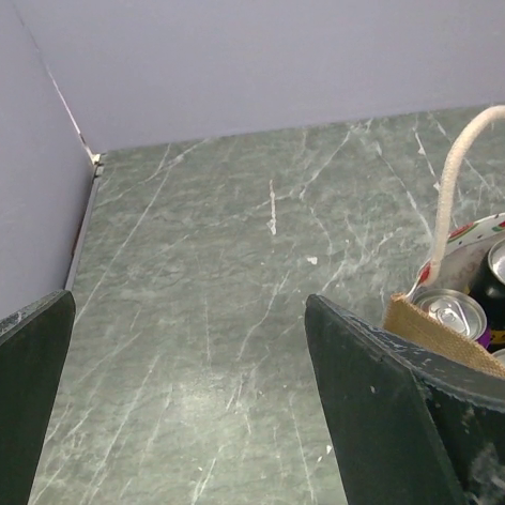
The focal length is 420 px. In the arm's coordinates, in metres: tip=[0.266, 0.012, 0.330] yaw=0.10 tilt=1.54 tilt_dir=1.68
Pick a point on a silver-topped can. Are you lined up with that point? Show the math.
Silver-topped can: pixel (452, 307)
Going straight down, the gripper lands at: (254, 476)
Gap right in the image ≈ 0.177 m
Gap up in the image ≈ 0.100 m
Image right, in the arm's axes = (cos(yaw), sin(yaw)) = (cos(0.10), sin(0.10)) = (0.995, 0.100)
Image up, in the arm's axes = (-sin(yaw), cos(yaw)) = (-0.100, 0.995)
Move = gap right × image right + gap up × image up = 0.177 × (0.995, 0.100) + 0.100 × (-0.100, 0.995) = (0.166, 0.117) m
New position = tip + move = (0.266, 0.012) + (0.166, 0.117) = (0.432, 0.129) m
Length of the move = √(0.166² + 0.117²) = 0.203 m
Lined up (within 0.02 m)? 0.203 ≥ 0.02, so no
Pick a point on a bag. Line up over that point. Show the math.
Bag: pixel (452, 266)
Going straight down, the gripper lands at: (254, 476)
Gap right in the image ≈ 0.194 m
Gap up in the image ≈ 0.145 m
Image right, in the arm's axes = (cos(yaw), sin(yaw)) = (cos(0.10), sin(0.10)) = (0.995, 0.100)
Image up, in the arm's axes = (-sin(yaw), cos(yaw)) = (-0.100, 0.995)
Move = gap right × image right + gap up × image up = 0.194 × (0.995, 0.100) + 0.145 × (-0.100, 0.995) = (0.179, 0.164) m
New position = tip + move = (0.266, 0.012) + (0.179, 0.164) = (0.445, 0.176) m
Length of the move = √(0.179² + 0.164²) = 0.243 m
Lined up before moving (within 0.02 m)? 0.243 ≥ 0.02, so no
